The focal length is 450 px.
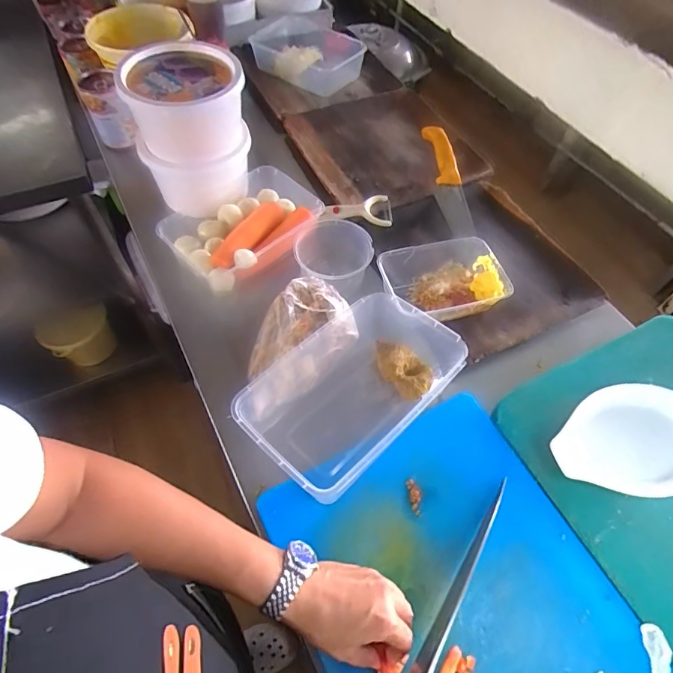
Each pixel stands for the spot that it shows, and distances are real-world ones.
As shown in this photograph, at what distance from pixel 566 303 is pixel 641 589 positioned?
37.0 centimetres

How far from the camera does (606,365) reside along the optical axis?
0.601 meters

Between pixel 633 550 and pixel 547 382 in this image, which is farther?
pixel 547 382

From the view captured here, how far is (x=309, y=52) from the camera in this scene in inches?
39.43

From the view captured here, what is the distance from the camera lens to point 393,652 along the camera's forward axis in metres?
0.421

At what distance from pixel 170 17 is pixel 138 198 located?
0.334 meters

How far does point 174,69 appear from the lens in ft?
2.088

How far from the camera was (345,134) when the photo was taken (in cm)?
88.9

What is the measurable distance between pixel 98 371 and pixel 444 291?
108.3 cm

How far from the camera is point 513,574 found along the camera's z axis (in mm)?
470

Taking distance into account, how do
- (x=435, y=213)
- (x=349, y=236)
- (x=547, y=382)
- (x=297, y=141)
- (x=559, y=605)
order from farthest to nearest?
(x=297, y=141) → (x=435, y=213) → (x=349, y=236) → (x=547, y=382) → (x=559, y=605)

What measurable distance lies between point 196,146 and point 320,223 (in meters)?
0.208

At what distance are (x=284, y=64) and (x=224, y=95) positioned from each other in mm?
454

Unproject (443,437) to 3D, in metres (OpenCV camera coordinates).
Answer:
(0.129, 0.122, 0.543)

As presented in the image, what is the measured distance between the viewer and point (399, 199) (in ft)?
2.574

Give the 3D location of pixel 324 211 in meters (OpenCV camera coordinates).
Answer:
(-0.019, -0.204, 0.734)

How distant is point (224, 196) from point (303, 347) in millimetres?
336

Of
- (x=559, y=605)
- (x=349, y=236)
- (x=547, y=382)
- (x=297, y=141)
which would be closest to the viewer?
(x=559, y=605)

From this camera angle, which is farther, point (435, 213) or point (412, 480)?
point (435, 213)

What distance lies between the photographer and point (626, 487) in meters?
0.507

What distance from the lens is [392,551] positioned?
484mm

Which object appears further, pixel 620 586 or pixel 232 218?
pixel 232 218

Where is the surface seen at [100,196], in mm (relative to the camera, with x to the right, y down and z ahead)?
(-603, -358, 1149)
